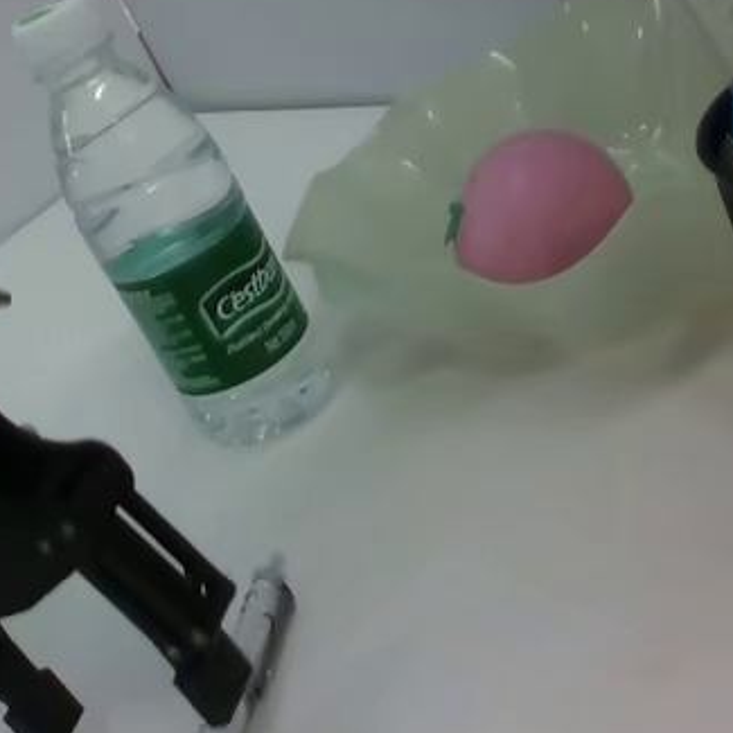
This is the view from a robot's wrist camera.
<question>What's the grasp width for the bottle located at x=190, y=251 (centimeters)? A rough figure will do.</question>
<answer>Something like 6 cm.</answer>
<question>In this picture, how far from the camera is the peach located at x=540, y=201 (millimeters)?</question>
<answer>It's 465 mm away.</answer>
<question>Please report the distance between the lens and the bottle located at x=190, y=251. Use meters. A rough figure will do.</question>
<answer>Somewhere near 0.49 m.</answer>
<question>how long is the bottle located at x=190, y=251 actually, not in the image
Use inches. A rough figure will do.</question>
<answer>About 7 in.</answer>
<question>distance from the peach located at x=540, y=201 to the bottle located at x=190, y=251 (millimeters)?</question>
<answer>Somewhere around 121 mm.</answer>
